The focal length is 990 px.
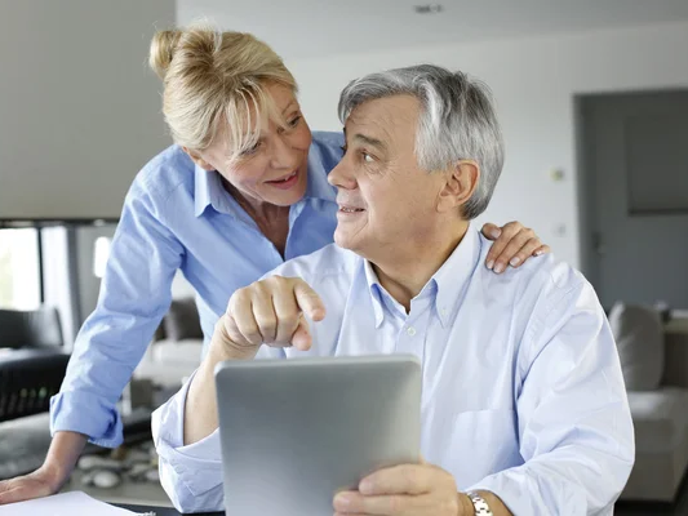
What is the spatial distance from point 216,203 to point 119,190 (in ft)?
5.55

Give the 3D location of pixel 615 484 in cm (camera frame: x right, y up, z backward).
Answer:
(38, -31, -137)

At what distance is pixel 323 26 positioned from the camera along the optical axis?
785 centimetres

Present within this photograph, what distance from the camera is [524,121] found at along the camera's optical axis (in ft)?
28.6

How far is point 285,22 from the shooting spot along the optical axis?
24.9 ft

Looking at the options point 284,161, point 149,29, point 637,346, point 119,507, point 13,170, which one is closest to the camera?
point 119,507

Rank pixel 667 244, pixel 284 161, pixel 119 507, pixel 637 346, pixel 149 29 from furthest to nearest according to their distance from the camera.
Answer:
pixel 667 244, pixel 637 346, pixel 149 29, pixel 284 161, pixel 119 507

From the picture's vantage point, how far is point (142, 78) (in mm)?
3656

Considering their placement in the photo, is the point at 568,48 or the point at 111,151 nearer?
the point at 111,151

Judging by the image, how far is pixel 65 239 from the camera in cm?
335

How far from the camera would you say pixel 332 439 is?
3.48 ft

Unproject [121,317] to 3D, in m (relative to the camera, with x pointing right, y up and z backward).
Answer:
(-0.45, -0.12, -2.00)

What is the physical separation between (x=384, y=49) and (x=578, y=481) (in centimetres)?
805

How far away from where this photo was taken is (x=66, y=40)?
130 inches

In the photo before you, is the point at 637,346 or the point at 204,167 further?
the point at 637,346

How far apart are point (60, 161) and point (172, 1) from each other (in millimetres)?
945

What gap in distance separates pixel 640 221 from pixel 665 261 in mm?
432

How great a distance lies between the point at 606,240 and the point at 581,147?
39.5 inches

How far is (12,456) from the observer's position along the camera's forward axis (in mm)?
3335

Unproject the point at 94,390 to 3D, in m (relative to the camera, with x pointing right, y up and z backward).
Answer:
(-0.48, -0.26, -1.90)

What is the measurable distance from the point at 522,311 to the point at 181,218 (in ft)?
2.60

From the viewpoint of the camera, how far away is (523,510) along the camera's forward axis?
4.17 feet

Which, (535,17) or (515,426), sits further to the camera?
(535,17)
